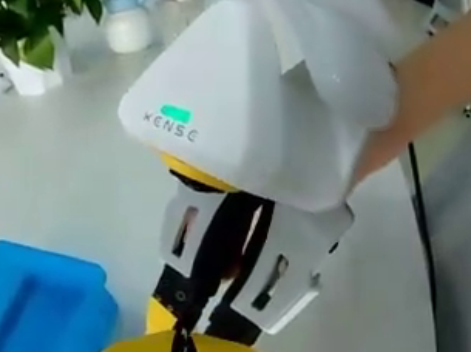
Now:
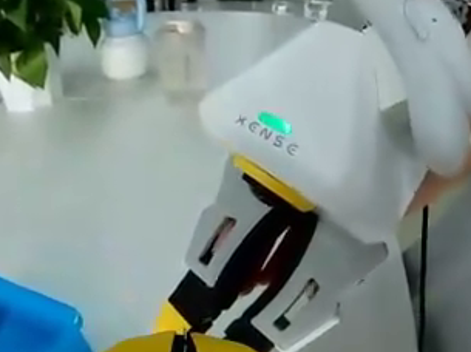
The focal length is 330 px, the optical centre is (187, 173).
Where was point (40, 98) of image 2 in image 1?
[51, 79]
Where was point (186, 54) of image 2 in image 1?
[187, 21]
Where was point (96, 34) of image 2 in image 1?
[98, 12]
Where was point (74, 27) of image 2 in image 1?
[76, 7]
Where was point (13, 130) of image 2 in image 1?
[27, 113]
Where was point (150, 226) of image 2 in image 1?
[165, 186]
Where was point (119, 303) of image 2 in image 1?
[140, 260]
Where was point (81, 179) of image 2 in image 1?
[97, 150]
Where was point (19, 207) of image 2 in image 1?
[40, 183]
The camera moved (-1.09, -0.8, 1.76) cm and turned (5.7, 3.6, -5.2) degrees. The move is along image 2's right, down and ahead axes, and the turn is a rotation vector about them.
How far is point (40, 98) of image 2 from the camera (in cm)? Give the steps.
Same point in image 1: (51, 79)
Lens distortion: too large to triangulate
Estimated depth ≈ 58.8 cm
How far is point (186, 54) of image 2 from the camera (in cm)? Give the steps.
Same point in image 1: (187, 21)
Lens distortion: too large to triangulate
Estimated depth ≈ 52.3 cm
